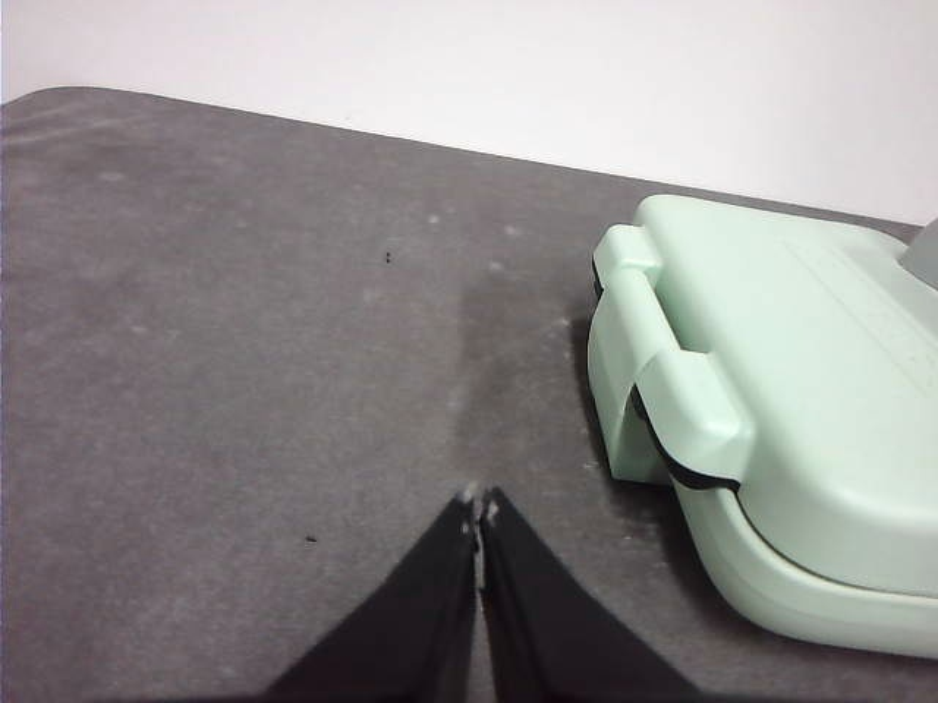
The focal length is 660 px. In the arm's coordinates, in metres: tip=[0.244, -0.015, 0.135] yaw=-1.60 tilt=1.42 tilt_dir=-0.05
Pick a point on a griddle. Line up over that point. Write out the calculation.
Griddle: pixel (777, 425)
Spot straight below the gripper: below the image
Gap right in the image ~ 0.101 m
Gap up in the image ~ 0.083 m
Image right, in the arm's axes = (cos(yaw), sin(yaw)) = (cos(-1.60), sin(-1.60)) = (-0.029, -1.000)
Image up, in the arm's axes = (-sin(yaw), cos(yaw)) = (1.000, -0.029)
Move = gap right * image right + gap up * image up = 0.101 * (-0.029, -1.000) + 0.083 * (1.000, -0.029) = (0.080, -0.103) m
Goal = tip + move = (0.244, -0.015) + (0.080, -0.103) = (0.324, -0.118) m
Distance to move = sqrt(0.080**2 + (-0.103)**2) = 0.130 m
Lined up already (within 0.02 m)? 0.130 >= 0.02, so no
